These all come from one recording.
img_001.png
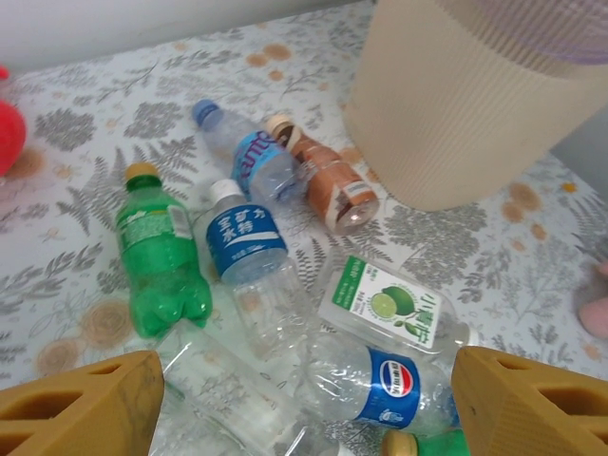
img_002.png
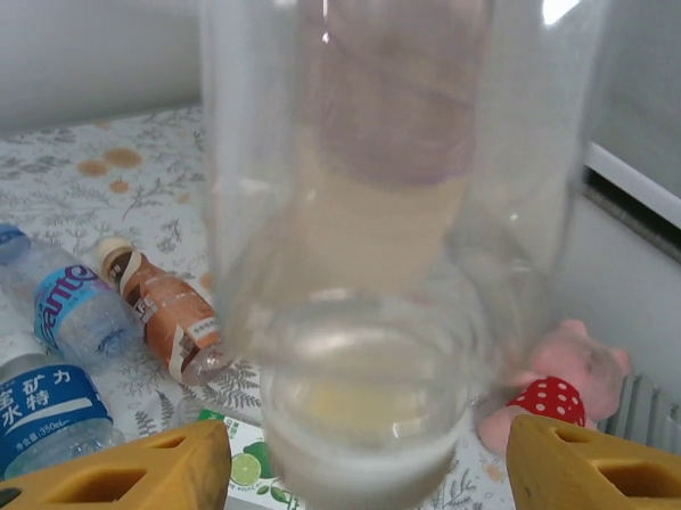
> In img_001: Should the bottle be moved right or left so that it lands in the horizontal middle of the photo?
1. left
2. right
2
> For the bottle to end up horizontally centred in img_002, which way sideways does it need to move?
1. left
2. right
2
